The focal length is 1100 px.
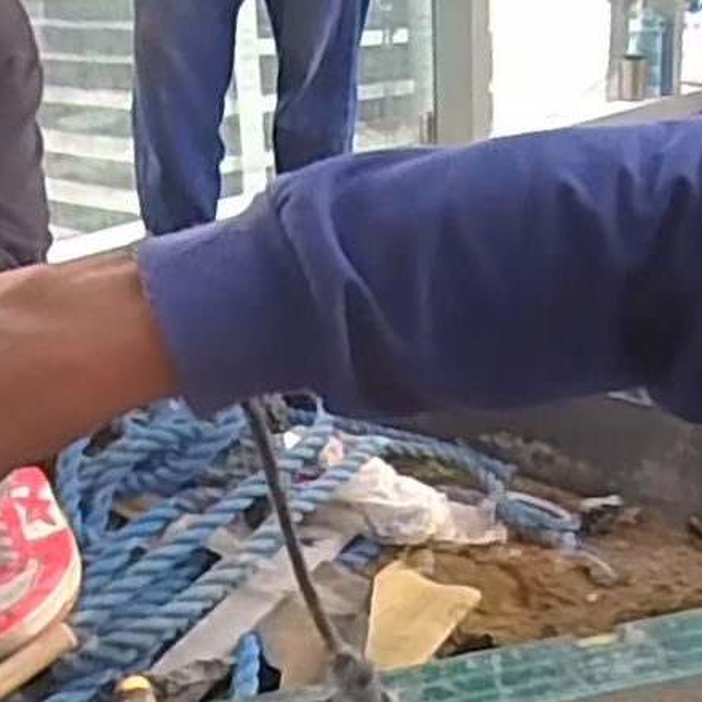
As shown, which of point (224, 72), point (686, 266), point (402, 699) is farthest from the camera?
point (224, 72)

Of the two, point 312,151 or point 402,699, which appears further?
point 312,151

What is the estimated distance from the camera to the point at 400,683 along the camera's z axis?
84.4 cm

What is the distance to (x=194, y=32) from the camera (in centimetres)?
146.6

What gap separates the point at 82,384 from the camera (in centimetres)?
33.5

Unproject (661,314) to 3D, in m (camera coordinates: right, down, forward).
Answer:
(0.102, -0.012, 0.351)

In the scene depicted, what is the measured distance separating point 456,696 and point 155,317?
579 millimetres

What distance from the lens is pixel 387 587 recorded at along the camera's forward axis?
106.3cm

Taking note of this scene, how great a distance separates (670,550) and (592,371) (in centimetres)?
94.2

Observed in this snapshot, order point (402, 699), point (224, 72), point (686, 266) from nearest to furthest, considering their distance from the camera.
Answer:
point (686, 266)
point (402, 699)
point (224, 72)

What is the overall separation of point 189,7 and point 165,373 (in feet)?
3.939

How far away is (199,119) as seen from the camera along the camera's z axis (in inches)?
60.25

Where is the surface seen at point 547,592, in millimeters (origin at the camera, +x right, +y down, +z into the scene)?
(207, 249, 1152)

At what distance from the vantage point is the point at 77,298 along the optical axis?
0.341 m

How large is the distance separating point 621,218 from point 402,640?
72.4 centimetres

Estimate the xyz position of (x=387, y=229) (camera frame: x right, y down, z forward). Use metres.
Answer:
(0.012, -0.039, 0.347)

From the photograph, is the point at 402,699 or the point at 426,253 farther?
the point at 402,699

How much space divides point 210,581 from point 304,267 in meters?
0.662

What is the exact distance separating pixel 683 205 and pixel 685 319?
0.122 ft

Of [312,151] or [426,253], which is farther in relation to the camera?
[312,151]

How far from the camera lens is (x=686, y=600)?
1.133 metres

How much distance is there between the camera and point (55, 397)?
1.097 ft

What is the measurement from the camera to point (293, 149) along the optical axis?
1615mm
